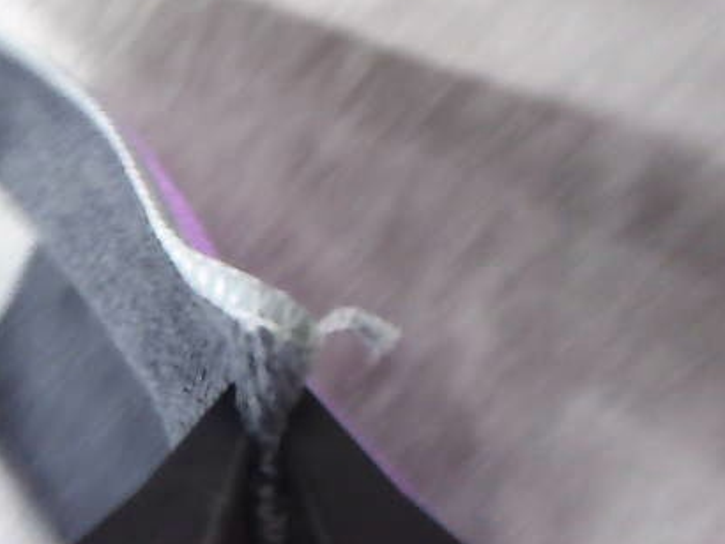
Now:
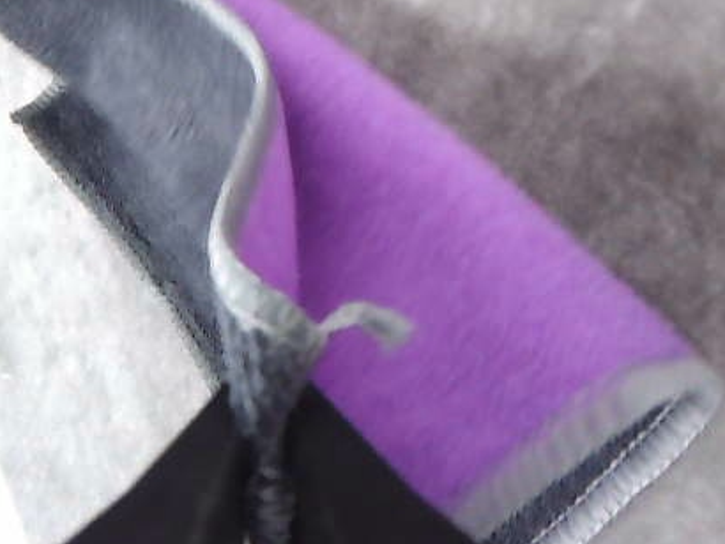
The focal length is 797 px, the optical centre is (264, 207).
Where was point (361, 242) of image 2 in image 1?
hidden
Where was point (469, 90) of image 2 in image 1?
hidden
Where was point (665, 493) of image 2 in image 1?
out of view
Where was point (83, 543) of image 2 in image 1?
on the gripper
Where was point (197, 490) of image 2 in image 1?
on the gripper
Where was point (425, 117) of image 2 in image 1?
hidden
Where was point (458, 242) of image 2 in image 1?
hidden
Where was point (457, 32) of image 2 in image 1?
hidden
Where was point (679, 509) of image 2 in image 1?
out of view
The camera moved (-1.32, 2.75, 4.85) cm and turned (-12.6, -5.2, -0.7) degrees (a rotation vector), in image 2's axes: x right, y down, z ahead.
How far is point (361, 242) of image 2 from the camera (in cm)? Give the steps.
Same point in image 1: hidden, so can't triangulate
Estimated depth ~ 17.6 cm
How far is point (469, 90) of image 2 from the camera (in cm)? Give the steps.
Same point in image 1: hidden, so can't triangulate
Estimated depth ~ 17.4 cm
